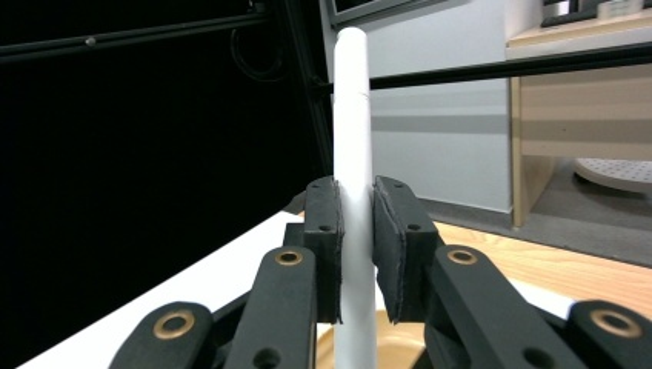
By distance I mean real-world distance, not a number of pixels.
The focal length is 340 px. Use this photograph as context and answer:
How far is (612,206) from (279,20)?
154.4 centimetres

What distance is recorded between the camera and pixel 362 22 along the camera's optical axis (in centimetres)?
140.3

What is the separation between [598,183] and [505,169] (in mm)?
499

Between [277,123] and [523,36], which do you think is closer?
[523,36]

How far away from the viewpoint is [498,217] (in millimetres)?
1408

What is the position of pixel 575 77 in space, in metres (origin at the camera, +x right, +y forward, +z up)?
(0.808, 1.069, 0.344)

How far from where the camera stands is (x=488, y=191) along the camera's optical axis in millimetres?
1391

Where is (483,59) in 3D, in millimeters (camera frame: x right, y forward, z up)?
(557, 1171, 440)

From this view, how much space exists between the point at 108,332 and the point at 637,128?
1.410 metres

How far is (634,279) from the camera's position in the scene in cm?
30.8

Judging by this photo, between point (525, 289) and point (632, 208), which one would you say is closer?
point (525, 289)

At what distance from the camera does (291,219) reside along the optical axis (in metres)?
0.520

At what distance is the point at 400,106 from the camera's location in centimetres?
148.0

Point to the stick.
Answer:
(352, 116)

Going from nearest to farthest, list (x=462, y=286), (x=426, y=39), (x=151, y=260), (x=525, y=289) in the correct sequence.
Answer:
(x=462, y=286) < (x=525, y=289) < (x=151, y=260) < (x=426, y=39)

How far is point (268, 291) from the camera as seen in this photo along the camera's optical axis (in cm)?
6.0

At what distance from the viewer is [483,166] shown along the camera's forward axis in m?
1.356

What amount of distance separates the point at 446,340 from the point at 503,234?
148.7 cm
